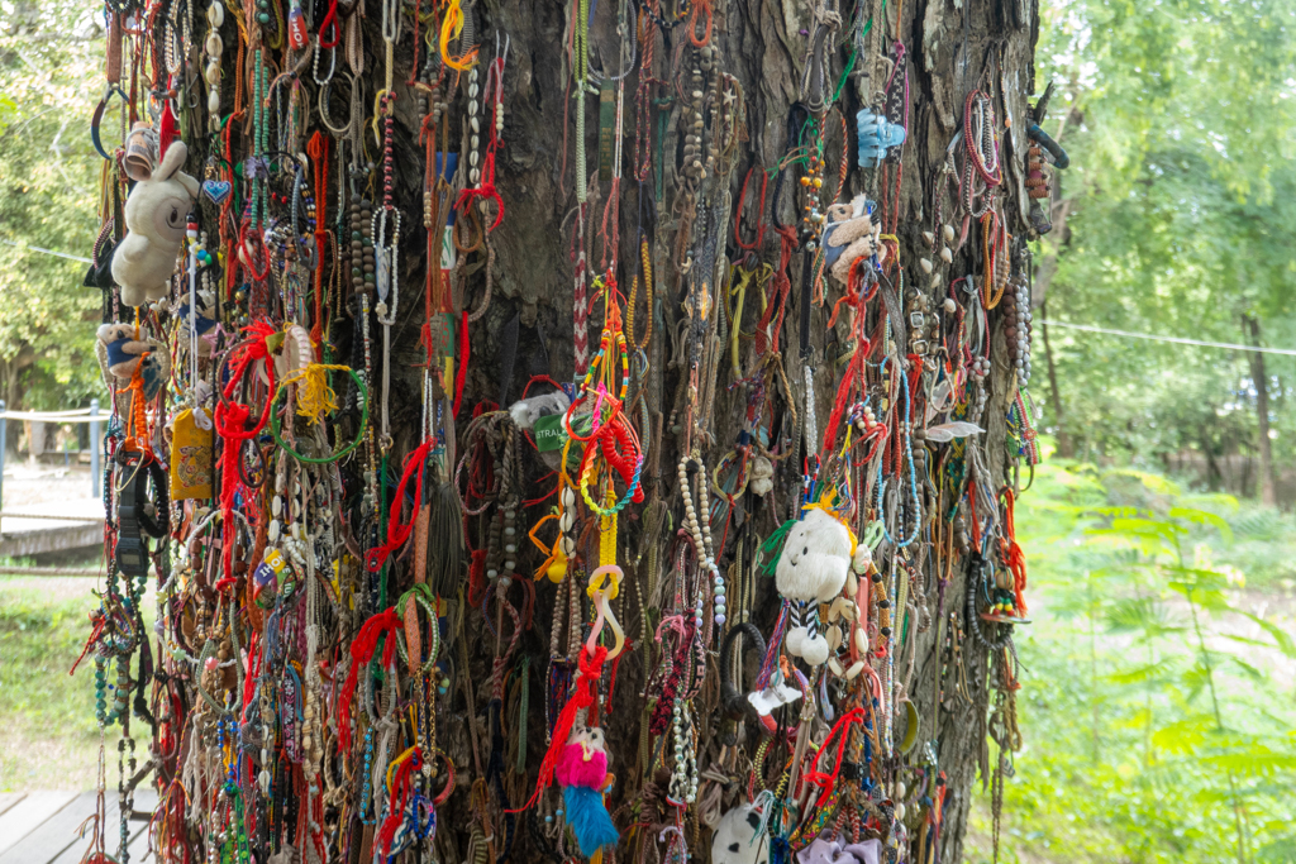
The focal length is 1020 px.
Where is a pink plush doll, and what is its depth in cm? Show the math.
Position in the image: (586, 789)
Endpoints: (580, 726), (592, 854)
Span in the image = sqrt((592 - 580)**2 + (854 - 726)**2) = 129 px
Real span ~ 9.4 cm
Depth = focal length * real span / span in the image = 1020 * 9.4 / 129 = 74.3 cm
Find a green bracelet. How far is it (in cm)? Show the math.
Position in the image: (332, 456)
Endpoints: (275, 439), (368, 411)
Span in the image = sqrt((368 - 275)**2 + (439 - 411)**2) = 97 px
Real span ~ 6.9 cm
Depth = focal length * real span / span in the image = 1020 * 6.9 / 97 = 72.6 cm
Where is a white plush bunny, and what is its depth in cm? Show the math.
Position in the image: (155, 229)
Endpoints: (130, 305), (180, 142)
Span in the image = sqrt((180 - 130)**2 + (305 - 142)**2) = 170 px
Real span ~ 13.5 cm
Depth = focal length * real span / span in the image = 1020 * 13.5 / 170 = 81.0 cm
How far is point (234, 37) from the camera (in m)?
0.81
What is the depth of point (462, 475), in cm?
82.3
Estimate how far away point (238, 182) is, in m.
0.82
